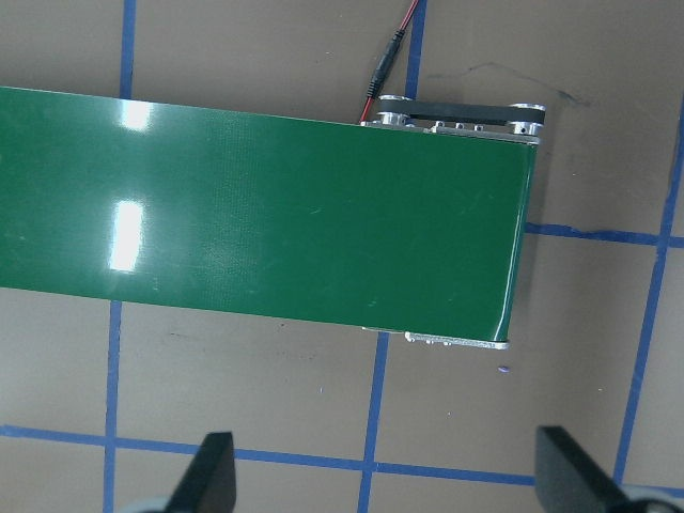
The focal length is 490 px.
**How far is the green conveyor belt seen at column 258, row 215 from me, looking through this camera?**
Estimated at 36.8 cm.

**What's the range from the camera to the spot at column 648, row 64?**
Roughly 41.7 cm.

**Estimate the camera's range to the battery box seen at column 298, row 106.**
I'd need a view that shows the battery box, and this one doesn't.

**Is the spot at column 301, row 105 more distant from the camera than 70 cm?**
No.

